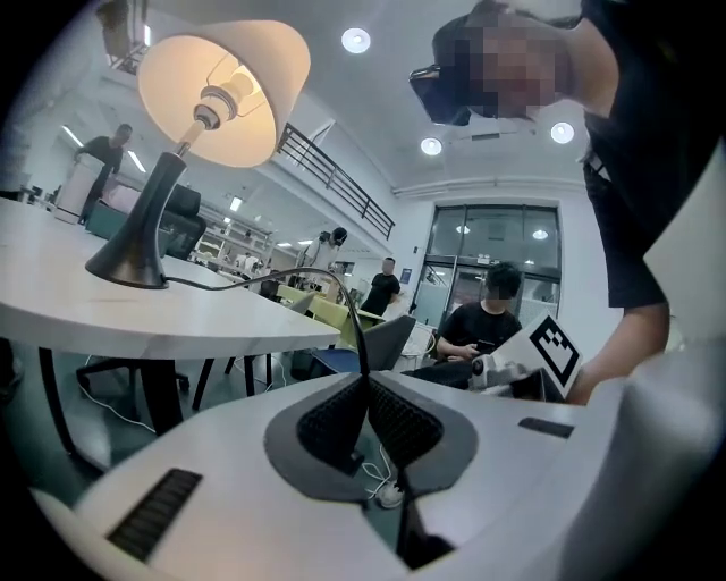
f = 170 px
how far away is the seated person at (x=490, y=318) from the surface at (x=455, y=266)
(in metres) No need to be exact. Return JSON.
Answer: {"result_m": 3.7}
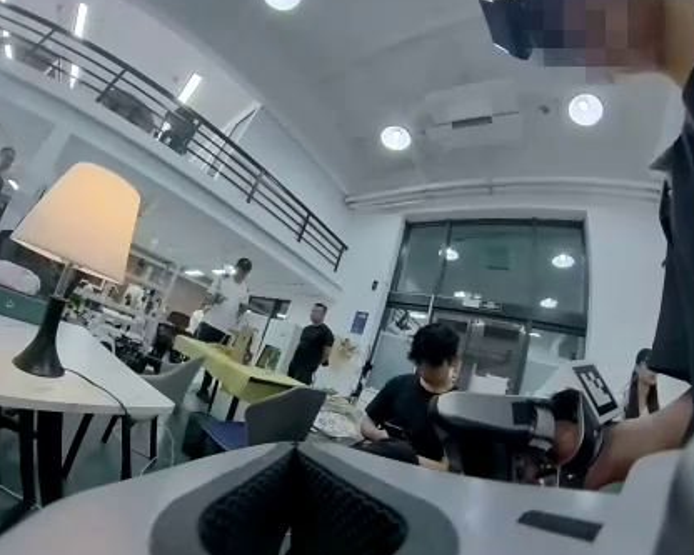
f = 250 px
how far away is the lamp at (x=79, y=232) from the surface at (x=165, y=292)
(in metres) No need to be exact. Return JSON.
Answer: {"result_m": 3.2}
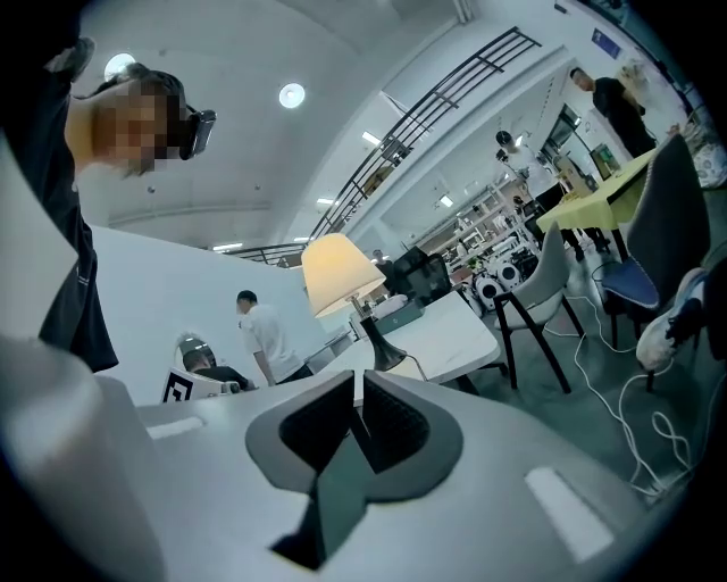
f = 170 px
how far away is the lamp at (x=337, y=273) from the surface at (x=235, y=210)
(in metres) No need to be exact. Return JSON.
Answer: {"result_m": 6.2}
